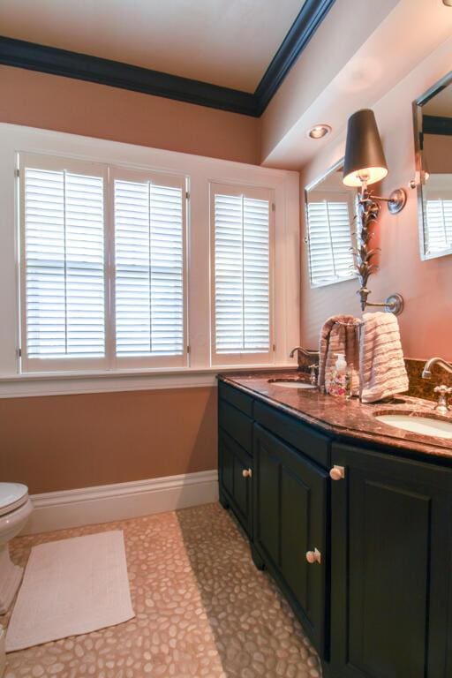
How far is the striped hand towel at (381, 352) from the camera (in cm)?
135.0
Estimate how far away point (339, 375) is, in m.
1.52
